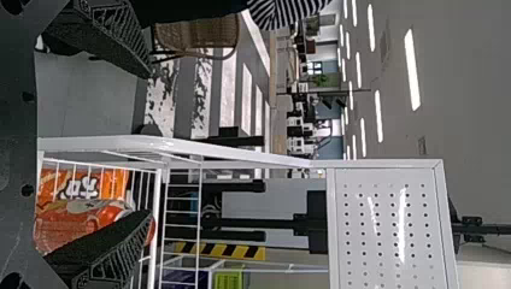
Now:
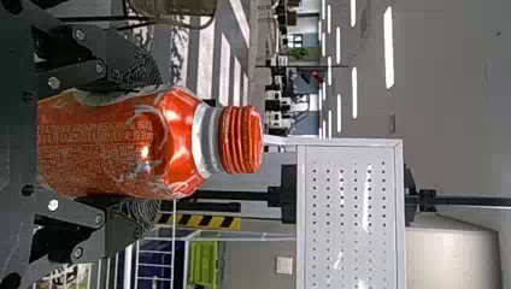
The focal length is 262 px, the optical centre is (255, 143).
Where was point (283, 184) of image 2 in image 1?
[310, 212]
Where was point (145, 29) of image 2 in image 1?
[171, 63]
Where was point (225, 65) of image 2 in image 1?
[247, 94]
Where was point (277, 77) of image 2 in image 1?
[299, 104]
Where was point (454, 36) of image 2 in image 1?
[483, 54]
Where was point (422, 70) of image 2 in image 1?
[450, 90]
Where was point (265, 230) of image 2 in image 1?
[292, 261]
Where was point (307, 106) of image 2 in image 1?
[330, 131]
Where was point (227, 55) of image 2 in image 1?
[248, 84]
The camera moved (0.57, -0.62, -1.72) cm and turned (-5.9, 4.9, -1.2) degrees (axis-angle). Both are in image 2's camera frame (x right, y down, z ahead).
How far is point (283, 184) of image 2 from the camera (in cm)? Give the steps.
Match in image 1: (310, 212)
Lens distortion: small
With the camera's turn undone = (310, 212) rotated by (5.9, -4.9, 1.2) degrees = (285, 184)
Shift in x = 285 - 283 = 2 px, too small to triangulate
Depth ≈ 144.3 cm
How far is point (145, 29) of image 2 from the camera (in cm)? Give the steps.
Match in image 1: (171, 63)
Lens distortion: small
With the camera's turn undone = (171, 63) rotated by (5.9, -4.9, 1.2) degrees = (144, 27)
Shift in y = 27 - 29 = -2 px, too small to triangulate
Depth ≈ 214.9 cm
